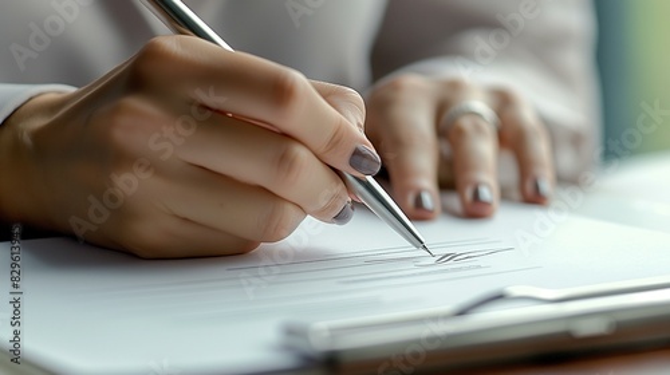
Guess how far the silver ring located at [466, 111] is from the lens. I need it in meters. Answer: 0.61 m
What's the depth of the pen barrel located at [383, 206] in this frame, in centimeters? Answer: 47 cm
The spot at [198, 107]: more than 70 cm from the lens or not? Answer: No
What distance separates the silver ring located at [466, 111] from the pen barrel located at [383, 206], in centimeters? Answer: 15 cm
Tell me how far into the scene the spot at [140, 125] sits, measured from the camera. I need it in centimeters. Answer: 46 cm
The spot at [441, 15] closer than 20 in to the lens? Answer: No
